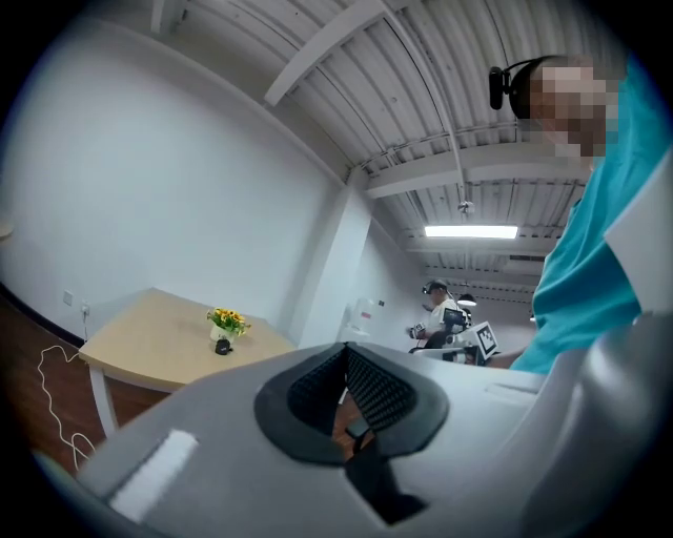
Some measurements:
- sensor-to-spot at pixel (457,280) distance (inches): 159
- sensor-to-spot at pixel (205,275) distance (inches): 41
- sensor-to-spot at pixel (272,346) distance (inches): 34
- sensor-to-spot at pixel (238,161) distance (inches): 43
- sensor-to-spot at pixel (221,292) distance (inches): 44
